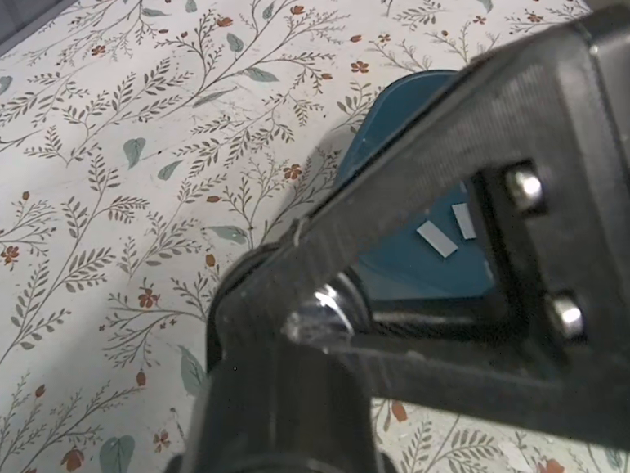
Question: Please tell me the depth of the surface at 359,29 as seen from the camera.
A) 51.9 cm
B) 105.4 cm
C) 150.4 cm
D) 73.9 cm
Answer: A)

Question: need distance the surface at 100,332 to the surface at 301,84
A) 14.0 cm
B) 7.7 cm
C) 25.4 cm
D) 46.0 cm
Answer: C)

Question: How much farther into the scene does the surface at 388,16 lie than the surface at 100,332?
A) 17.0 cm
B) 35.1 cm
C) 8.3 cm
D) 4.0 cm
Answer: A)

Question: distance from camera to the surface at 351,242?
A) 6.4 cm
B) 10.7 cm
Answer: B)

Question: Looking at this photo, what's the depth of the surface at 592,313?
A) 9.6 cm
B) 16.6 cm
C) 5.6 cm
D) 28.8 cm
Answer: A)

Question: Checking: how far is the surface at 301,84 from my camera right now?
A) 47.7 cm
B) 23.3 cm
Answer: A)

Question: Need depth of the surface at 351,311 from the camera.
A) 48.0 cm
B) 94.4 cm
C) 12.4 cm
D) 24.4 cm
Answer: C)

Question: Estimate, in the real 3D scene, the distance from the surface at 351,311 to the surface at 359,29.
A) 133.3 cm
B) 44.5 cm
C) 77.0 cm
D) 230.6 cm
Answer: B)

